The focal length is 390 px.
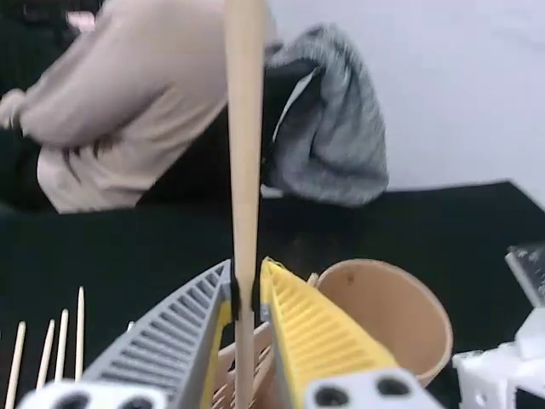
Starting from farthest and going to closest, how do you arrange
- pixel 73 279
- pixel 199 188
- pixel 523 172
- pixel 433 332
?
pixel 523 172 > pixel 199 188 > pixel 73 279 > pixel 433 332

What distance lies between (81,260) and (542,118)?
0.777 m

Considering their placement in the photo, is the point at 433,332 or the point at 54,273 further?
the point at 54,273

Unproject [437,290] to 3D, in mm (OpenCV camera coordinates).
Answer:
(210, 110, 470)

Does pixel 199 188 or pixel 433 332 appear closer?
pixel 433 332

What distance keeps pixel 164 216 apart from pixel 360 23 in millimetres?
765

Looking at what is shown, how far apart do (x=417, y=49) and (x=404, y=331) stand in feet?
2.574

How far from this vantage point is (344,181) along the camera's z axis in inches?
23.24

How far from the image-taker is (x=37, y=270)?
39.6 cm

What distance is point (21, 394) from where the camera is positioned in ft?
1.016

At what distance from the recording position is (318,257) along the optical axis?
18.55 inches

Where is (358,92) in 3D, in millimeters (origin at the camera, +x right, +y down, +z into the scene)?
(129, -145, 527)

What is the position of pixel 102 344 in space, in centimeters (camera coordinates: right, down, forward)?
(-14.5, 13.1, 35.1)

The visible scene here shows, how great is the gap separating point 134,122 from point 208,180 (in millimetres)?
126

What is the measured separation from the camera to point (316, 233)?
50.4 centimetres

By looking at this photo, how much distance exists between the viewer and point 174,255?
1.444 ft

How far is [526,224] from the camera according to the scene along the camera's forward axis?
1.957ft

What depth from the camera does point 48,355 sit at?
1.097 ft

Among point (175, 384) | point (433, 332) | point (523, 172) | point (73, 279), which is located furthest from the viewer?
point (523, 172)

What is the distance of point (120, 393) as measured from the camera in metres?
0.070

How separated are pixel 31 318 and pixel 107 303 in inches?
2.61

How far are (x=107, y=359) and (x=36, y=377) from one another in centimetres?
30.8

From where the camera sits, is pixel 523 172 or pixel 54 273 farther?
pixel 523 172
